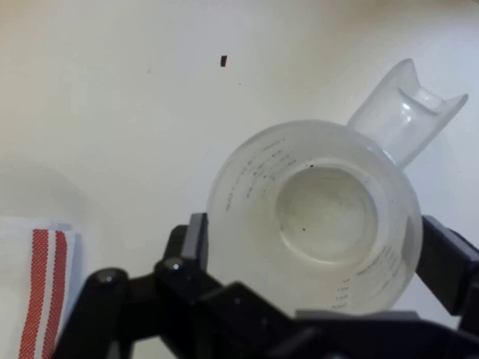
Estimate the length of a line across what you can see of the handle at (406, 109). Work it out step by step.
True size ≈ 4.2 cm
Edge pixels: (377, 85), (436, 134)
Apparent size = √((436 - 377)² + (134 - 85)²) = 77 px
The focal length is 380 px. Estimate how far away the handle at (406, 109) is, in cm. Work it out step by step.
Depth = focal length · true size / apparent size = 380 · 4.2 / 77 = 20.7 cm
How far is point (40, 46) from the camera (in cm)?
30.7
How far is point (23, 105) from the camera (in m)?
0.314
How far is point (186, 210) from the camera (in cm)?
26.1
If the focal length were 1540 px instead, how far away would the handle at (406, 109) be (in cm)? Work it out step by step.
Depth = focal length · true size / apparent size = 1540 · 4.2 / 77 = 84.0 cm
